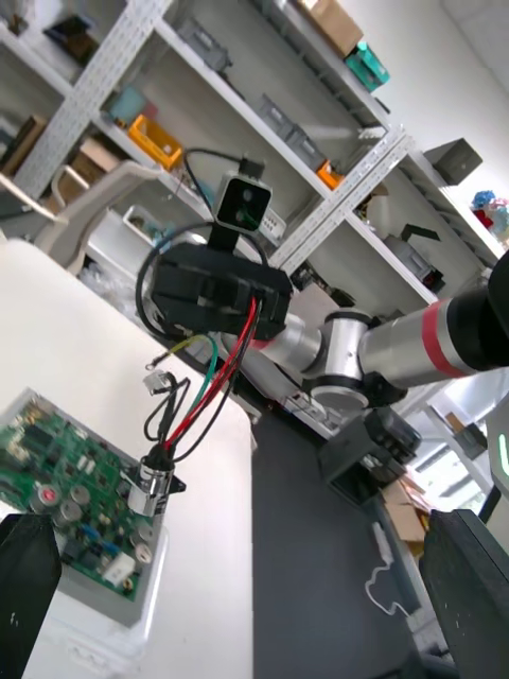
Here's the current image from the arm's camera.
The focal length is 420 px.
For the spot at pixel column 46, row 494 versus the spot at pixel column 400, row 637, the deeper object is the spot at pixel column 400, row 637.
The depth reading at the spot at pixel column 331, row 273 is 9 ft.
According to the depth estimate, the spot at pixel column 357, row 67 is 7 ft from the camera.
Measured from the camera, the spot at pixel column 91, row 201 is 4 ft away.
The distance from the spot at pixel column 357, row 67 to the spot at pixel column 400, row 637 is 10 ft.
